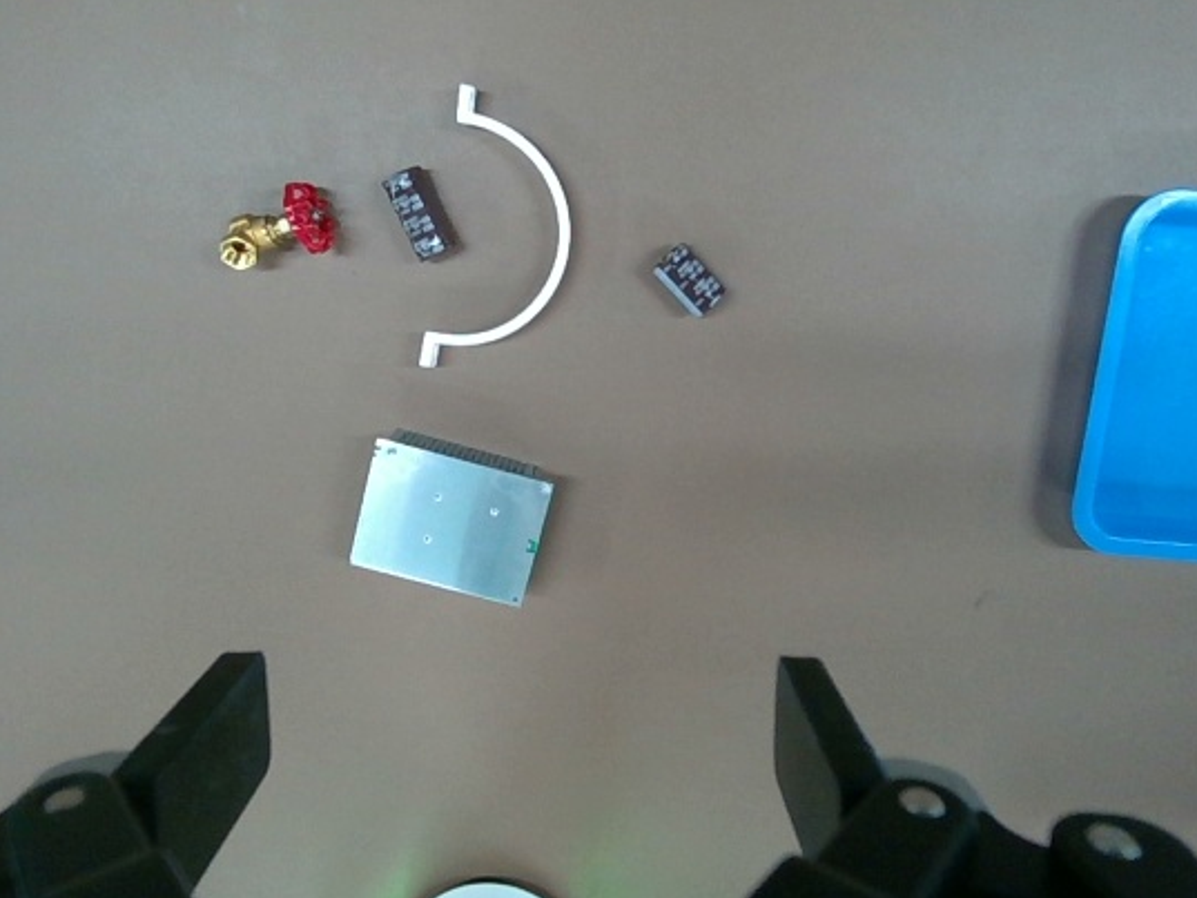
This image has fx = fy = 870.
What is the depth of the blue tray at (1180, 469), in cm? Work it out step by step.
True span ≈ 26.3 cm
Edges: (1178, 190), (1178, 558)
Apparent span = 558 − 190 = 368 px
Depth = focal length × true span ÷ apparent span = 870 × 26.3 ÷ 368 = 62.2 cm
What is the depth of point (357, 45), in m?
0.606
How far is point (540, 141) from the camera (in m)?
0.615
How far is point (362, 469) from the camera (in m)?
0.657
